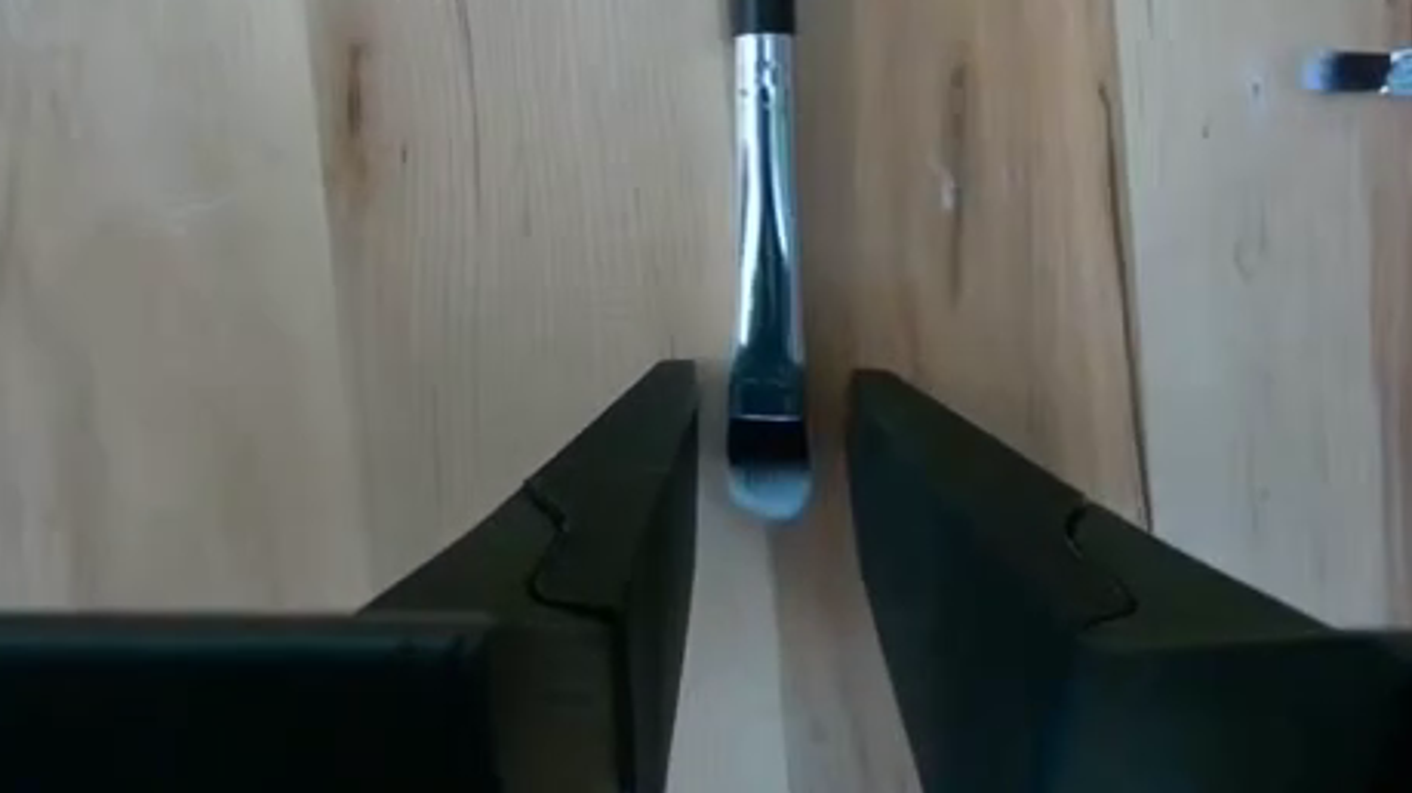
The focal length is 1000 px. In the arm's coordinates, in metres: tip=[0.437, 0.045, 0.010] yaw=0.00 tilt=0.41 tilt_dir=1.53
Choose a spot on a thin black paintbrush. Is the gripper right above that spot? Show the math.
Thin black paintbrush: at (764, 376)
Spot straight below the gripper: (778, 429)
Offset right in the image ≈ -0.002 m
Offset up in the image ≈ 0.006 m
Image right, in the arm's axes = (cos(yaw), sin(yaw)) = (cos(0.00), sin(0.00)) = (1.000, 0.000)
Image up, in the arm's axes = (-sin(yaw), cos(yaw)) = (0.000, 1.000)
Move = offset right · image right + offset up · image up = -0.002 · (1.000, 0.000) + 0.006 · (0.000, 1.000) = (-0.002, 0.006) m
Target = tip + move = (0.437, 0.045) + (-0.002, 0.006) = (0.435, 0.051) m
Length of the move = √((-0.002)² + 0.006²) = 0.006 m
Lined up (within 0.02 m)? 0.006 < 0.02, so yes
